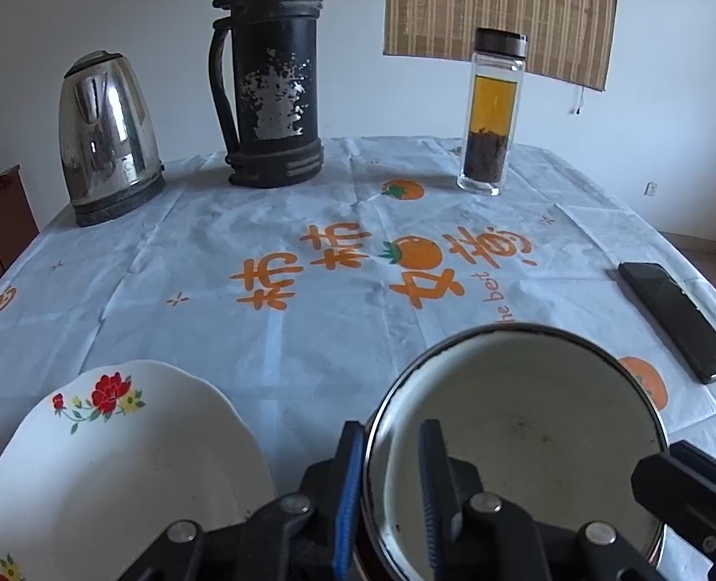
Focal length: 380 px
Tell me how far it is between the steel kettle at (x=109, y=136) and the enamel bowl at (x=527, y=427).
From the steel kettle at (x=109, y=136) to the enamel bowl at (x=527, y=427) it is 0.555 m.
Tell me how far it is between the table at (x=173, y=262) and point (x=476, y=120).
From the table at (x=173, y=262) to point (x=476, y=120) it is 0.373 m.
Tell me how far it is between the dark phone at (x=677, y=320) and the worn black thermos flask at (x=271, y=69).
From the dark phone at (x=677, y=320) to the worn black thermos flask at (x=271, y=69) it is 0.495 m.
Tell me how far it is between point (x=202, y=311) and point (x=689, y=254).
From point (x=202, y=311) to point (x=689, y=254) it is 3.018 m.
